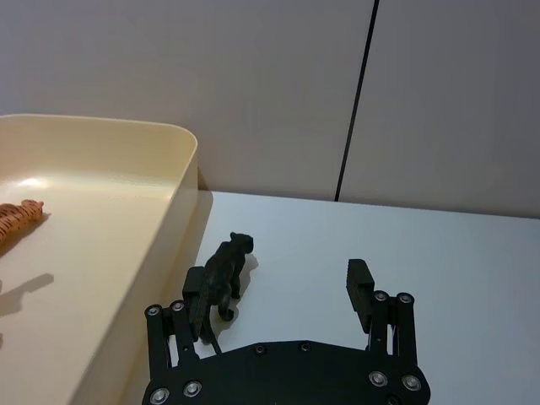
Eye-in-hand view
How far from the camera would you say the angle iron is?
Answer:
not in frame
Which is the more faraway one, the spot at (510,160) or the spot at (398,34)?
Answer:
the spot at (510,160)
Is the black panther toy at a shallower depth than the spot at (475,170)? Yes or no?
Answer:
yes
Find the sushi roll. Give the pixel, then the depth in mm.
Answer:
sushi roll not found
